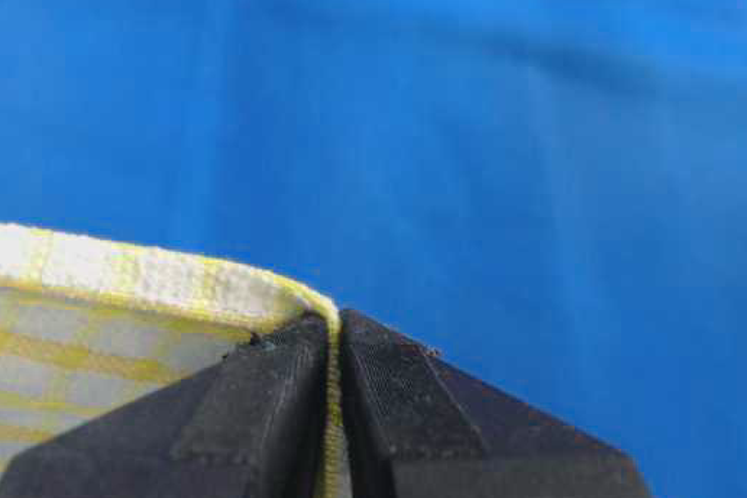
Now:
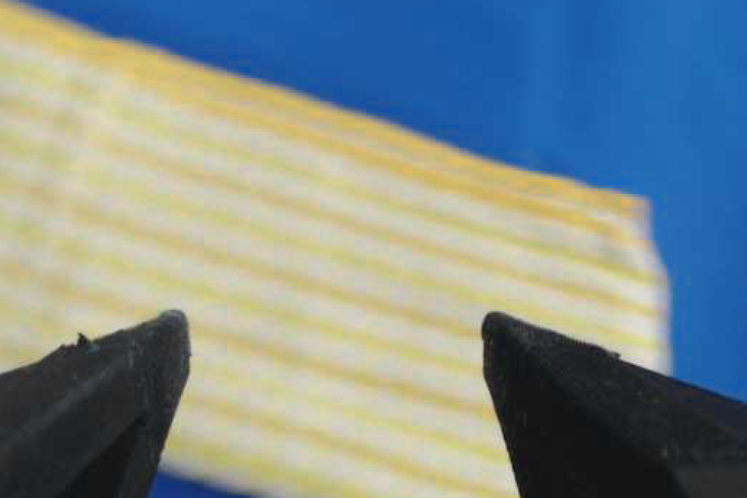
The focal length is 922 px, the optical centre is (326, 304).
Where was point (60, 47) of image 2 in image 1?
out of view
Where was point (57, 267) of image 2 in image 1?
out of view
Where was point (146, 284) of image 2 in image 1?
out of view
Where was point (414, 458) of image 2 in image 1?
out of view
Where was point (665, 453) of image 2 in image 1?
on the gripper
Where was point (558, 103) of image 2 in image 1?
hidden
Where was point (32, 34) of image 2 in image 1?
out of view
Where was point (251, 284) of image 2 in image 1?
out of view
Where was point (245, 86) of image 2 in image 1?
out of view
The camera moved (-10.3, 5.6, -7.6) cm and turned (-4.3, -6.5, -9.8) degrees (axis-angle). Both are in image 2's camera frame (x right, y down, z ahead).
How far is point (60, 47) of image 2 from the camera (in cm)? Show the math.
In image 1: out of view, so can't triangulate
Depth by eye ≈ 30.0 cm
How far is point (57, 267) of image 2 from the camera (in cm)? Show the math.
In image 1: out of view, so can't triangulate
Depth by eye ≈ 27.6 cm
